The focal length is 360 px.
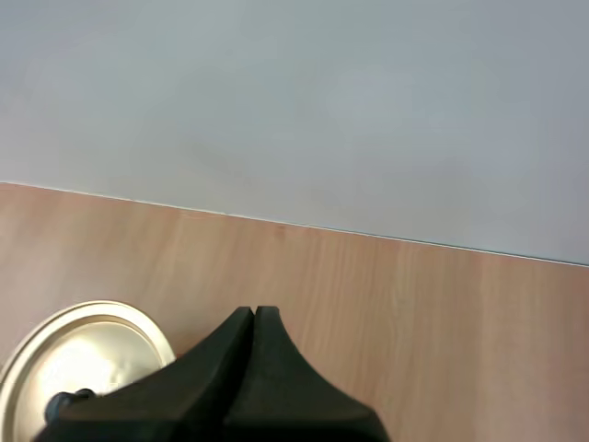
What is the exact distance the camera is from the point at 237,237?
1.326ft

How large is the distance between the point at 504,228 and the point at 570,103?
15.8cm

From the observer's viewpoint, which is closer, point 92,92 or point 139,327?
point 92,92

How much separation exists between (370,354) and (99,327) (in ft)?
0.789

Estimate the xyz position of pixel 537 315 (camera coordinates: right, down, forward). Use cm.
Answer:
(22.6, 8.6, 33.4)

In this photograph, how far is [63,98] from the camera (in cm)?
27.6

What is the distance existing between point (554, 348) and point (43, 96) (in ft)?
1.590

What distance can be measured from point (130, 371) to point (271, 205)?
0.199 m

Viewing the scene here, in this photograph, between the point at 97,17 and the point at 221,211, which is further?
the point at 221,211

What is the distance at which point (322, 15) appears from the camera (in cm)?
16.4

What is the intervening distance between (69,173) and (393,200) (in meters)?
0.367

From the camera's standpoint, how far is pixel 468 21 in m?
0.151

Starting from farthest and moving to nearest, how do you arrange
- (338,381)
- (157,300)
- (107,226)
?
(107,226), (157,300), (338,381)

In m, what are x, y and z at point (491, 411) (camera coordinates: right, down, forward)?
(0.169, 0.163, 0.308)

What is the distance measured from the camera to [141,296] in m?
0.388

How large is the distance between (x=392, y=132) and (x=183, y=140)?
170mm

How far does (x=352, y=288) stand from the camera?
1.200 ft

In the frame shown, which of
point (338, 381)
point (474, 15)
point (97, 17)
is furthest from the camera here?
point (338, 381)

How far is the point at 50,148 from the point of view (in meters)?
0.371

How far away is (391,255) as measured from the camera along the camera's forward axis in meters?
0.375

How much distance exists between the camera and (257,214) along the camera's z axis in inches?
15.89

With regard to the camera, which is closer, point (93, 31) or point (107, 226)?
point (93, 31)

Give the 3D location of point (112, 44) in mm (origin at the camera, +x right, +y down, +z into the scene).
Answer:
(-109, -106, 209)
